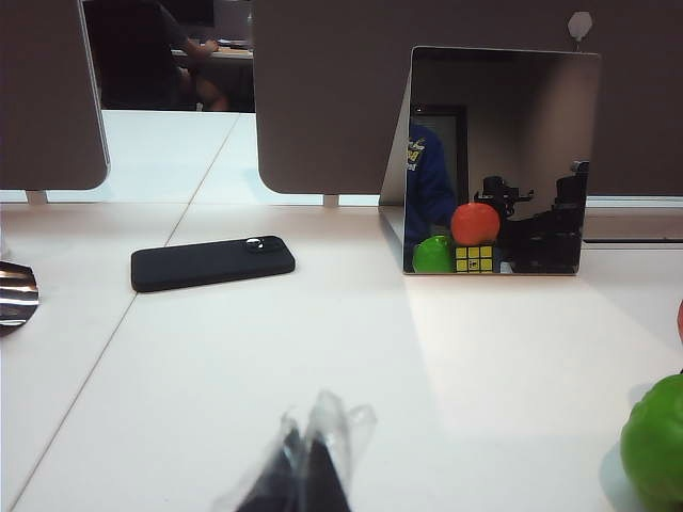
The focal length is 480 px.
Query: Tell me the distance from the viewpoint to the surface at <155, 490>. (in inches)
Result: 10.9 in
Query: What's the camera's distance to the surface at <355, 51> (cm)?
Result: 60.8 cm
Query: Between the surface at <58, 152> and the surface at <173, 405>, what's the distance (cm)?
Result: 46.1 cm
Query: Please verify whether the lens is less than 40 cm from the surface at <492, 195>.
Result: No
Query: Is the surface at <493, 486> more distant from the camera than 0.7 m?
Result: No
